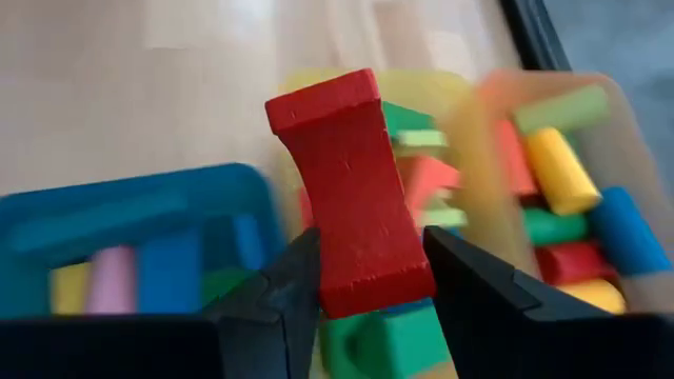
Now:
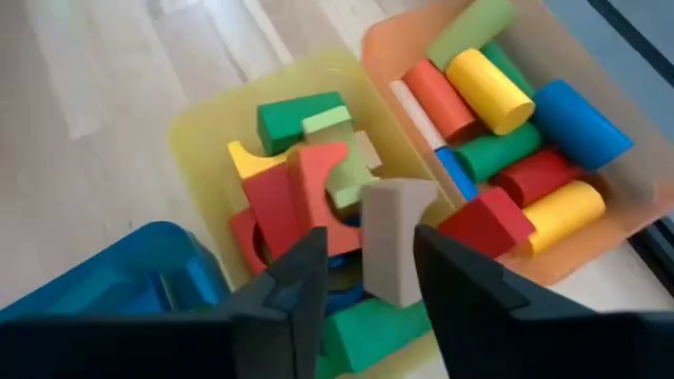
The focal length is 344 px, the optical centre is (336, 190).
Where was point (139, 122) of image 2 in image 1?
[223, 61]
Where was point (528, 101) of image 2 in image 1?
[597, 194]
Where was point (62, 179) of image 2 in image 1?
[124, 82]
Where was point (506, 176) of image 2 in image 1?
[547, 251]
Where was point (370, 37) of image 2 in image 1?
[485, 81]
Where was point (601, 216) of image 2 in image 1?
hidden
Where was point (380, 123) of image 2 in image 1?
[465, 160]
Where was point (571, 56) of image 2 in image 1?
[638, 170]
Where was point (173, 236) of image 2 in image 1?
[248, 186]
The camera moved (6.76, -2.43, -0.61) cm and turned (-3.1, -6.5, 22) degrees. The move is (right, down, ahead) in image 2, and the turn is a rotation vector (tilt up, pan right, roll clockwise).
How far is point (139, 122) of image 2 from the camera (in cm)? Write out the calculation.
Same point in image 1: (223, 61)
Lens distortion: small
Corrected for the turn = (223, 61) rotated by (3.1, 6.5, -22) degrees = (220, 89)
Disparity in x = 220 - 139 = 81 px
Pixels from centre = 220 - 336 = -116 px
Depth = (focal length × move right - pixels from centre × move ahead) / disparity = (344 × 6.76 - (-116) × (-0.61)) / 81 = (2325.44 - 70.76) / 81 = 2254.68 / 81 = 27.8 cm
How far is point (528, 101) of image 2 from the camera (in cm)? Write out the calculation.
Same point in image 1: (597, 194)
Lens distortion: small
Corrected for the turn = (597, 194) rotated by (3.1, 6.5, -22) degrees = (643, 58)
Disparity in x = 643 - 528 = 115 px
Pixels from centre = 643 - 336 = 307 px
Depth = (focal length × move right - pixels from centre × move ahead) / disparity = (344 × 6.76 - 307 × (-0.61)) / 115 = (2325.44 - (-187.27)) / 115 = 2512.71 / 115 = 21.8 cm
